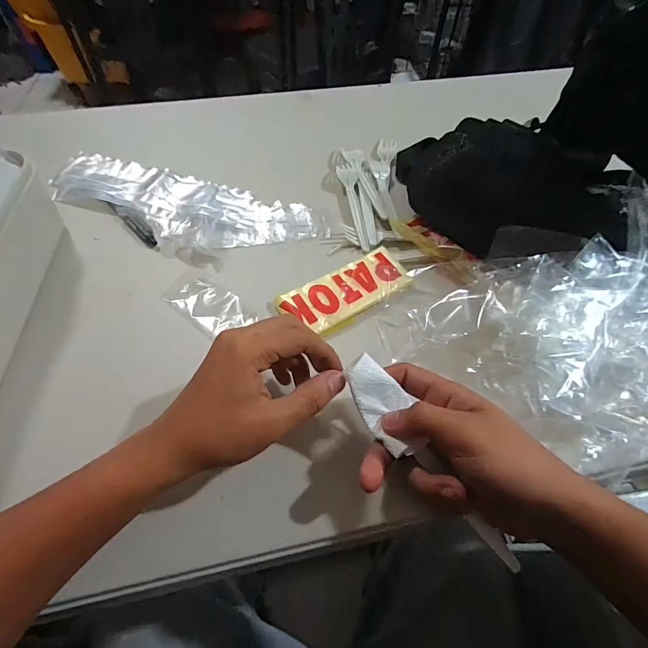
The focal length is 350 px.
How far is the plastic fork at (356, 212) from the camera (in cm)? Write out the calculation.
Edge pixels: (343, 166), (369, 249)
True span ≈ 10.1 cm
Span in the image = √((369 − 343)² + (249 − 166)²) = 87 px
Depth = focal length × true span / span in the image = 350 × 10.1 / 87 = 40.6 cm
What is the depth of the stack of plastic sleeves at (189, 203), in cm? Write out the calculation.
Edge pixels: (64, 169), (327, 236)
True span ≈ 31.4 cm
Span in the image = √((327 − 64)² + (236 − 169)²) = 271 px
Depth = focal length × true span / span in the image = 350 × 31.4 / 271 = 40.6 cm
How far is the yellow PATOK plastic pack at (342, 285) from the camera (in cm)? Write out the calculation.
Edge pixels: (279, 314), (392, 258)
True span ≈ 12.2 cm
Span in the image = √((392 − 279)² + (314 − 258)²) = 126 px
Depth = focal length × true span / span in the image = 350 × 12.2 / 126 = 33.9 cm
